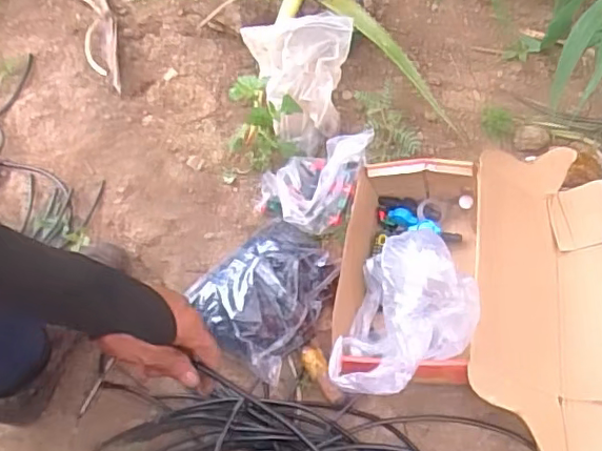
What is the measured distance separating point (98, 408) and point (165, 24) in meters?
0.71

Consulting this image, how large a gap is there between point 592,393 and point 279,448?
1.251 feet

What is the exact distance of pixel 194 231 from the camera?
944mm

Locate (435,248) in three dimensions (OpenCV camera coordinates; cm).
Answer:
(15.1, 2.5, 64.4)

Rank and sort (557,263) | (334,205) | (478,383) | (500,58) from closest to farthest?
(478,383) < (557,263) < (334,205) < (500,58)

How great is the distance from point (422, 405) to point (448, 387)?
0.04 m

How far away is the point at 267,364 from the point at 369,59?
1.894 ft

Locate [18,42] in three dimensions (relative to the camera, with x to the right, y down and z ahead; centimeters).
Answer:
(-52.9, -35.3, 119.9)

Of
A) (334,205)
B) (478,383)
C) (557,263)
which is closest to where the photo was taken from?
(478,383)

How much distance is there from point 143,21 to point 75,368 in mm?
666

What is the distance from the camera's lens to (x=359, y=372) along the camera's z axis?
64.8 centimetres

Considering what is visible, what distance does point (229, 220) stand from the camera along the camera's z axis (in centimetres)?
94.3

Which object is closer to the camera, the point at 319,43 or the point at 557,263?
the point at 557,263

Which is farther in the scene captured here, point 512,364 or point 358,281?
point 358,281

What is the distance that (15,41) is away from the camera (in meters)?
1.20

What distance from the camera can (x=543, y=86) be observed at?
0.97 m

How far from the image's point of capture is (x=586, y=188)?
2.662 ft

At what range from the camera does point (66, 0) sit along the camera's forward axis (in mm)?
1263

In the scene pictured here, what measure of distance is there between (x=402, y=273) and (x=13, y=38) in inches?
38.32

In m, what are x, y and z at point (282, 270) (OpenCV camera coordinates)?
(-0.019, 0.059, 0.805)

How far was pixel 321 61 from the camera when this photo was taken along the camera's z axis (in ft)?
3.17

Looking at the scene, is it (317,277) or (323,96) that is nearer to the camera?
(317,277)

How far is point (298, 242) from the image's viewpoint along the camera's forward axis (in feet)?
2.74
